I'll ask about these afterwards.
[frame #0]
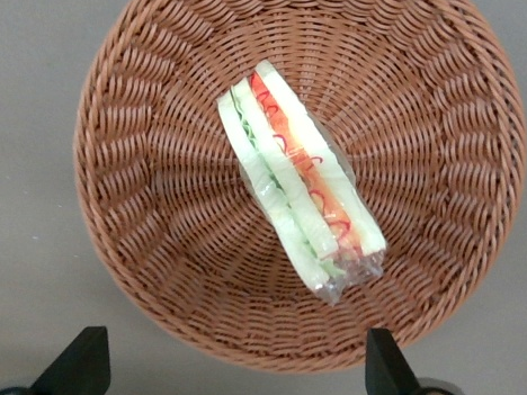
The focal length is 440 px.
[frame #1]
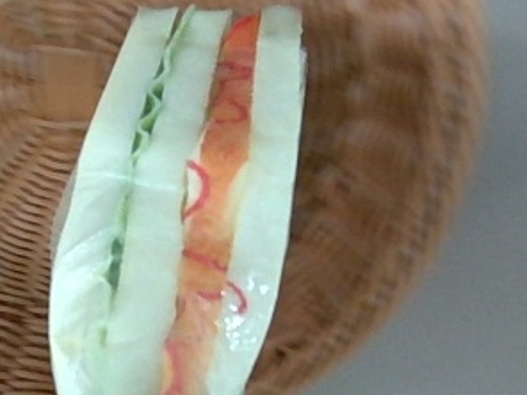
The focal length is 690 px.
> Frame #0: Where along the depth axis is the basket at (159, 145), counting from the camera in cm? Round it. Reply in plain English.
About 33 cm.
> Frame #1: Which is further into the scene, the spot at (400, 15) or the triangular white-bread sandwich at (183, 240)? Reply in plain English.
The spot at (400, 15), it's more distant.
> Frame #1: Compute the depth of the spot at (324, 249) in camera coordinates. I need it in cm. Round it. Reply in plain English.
Its depth is about 28 cm.
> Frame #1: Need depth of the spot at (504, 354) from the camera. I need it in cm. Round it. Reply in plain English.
Maybe 33 cm.
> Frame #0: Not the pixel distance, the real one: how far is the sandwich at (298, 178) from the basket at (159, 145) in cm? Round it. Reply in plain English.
They're about 13 cm apart.
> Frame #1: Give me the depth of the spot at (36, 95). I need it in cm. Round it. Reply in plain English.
28 cm, roughly.
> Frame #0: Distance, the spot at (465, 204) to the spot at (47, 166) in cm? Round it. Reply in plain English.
Just about 32 cm.
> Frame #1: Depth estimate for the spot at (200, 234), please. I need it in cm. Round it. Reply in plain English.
It's about 14 cm away.
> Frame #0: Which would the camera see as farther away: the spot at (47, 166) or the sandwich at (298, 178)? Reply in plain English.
The spot at (47, 166) sits farther back.
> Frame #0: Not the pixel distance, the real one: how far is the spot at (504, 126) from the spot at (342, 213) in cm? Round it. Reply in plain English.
Estimated: 13 cm.
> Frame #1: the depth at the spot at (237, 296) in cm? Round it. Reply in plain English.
It's about 13 cm away.
